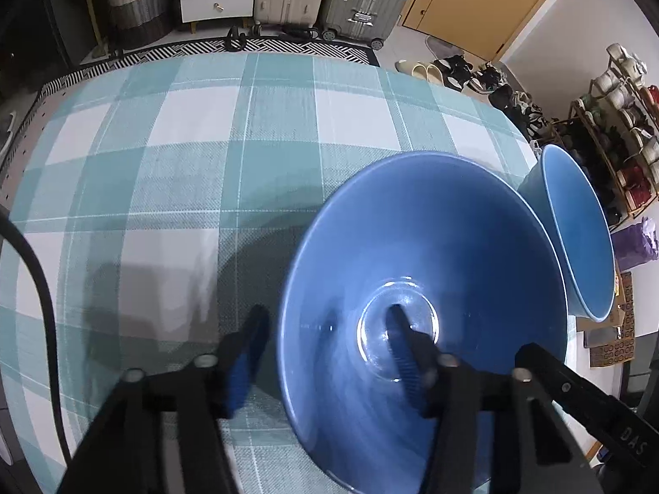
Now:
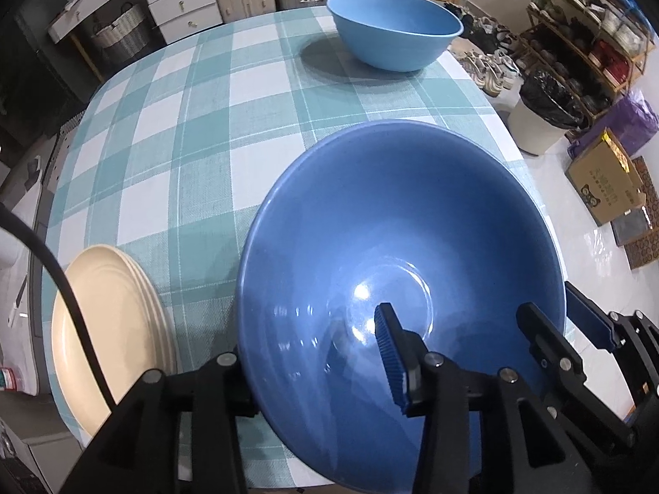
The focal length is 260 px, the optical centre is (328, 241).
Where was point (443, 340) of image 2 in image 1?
out of view
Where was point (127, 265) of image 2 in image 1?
out of view
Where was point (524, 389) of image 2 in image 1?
on the gripper
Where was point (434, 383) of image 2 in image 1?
on the gripper
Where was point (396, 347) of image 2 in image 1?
on the gripper
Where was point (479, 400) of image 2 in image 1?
on the gripper
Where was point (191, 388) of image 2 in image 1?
on the gripper
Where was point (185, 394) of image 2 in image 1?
on the gripper
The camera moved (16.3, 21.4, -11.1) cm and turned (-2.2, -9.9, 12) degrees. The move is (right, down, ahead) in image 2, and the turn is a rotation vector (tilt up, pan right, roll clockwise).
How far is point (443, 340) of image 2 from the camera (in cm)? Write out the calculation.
In image 1: out of view, so can't triangulate
Depth ~ 15.9 cm
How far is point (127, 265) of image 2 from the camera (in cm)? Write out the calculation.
In image 1: out of view, so can't triangulate
Depth ~ 16.2 cm
